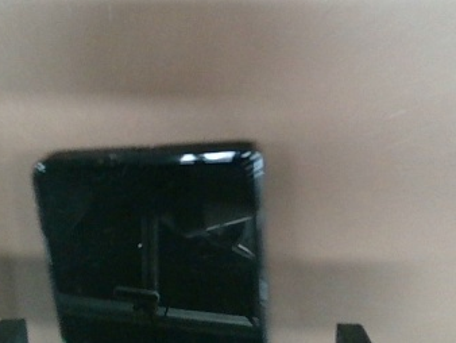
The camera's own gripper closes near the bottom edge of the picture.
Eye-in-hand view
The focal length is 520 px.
1. Report fingertip-to-phone at [151, 230] range. (Unit: cm)
3.5 cm
